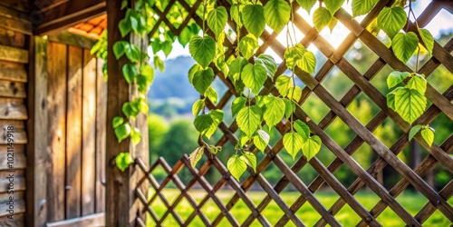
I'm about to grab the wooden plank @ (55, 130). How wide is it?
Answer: Around 0.5 feet across.
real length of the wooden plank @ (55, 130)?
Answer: Estimated 5.2 feet.
